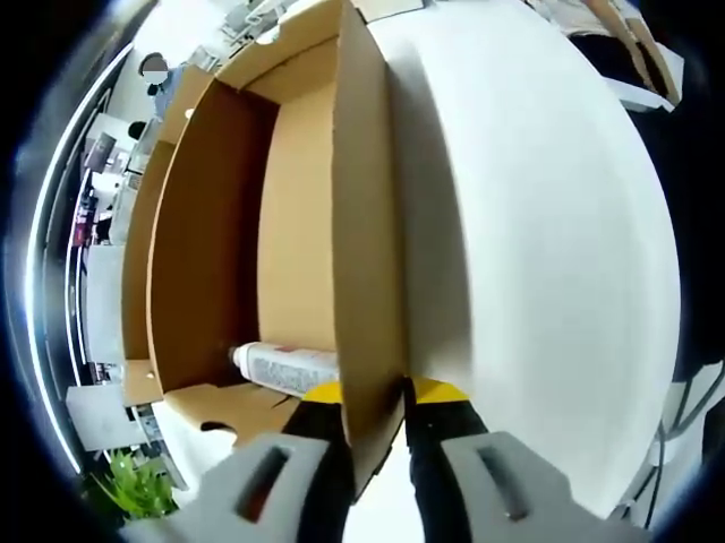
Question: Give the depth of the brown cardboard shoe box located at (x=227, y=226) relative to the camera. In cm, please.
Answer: 18.2 cm.

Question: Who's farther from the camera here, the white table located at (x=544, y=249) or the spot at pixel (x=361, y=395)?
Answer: The white table located at (x=544, y=249).

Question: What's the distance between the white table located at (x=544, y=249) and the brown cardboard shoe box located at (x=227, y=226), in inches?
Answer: 9.6 in.

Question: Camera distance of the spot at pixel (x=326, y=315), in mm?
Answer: 159 mm.

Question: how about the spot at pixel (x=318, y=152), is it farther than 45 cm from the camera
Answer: No.

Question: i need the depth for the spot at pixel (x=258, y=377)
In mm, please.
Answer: 143 mm.

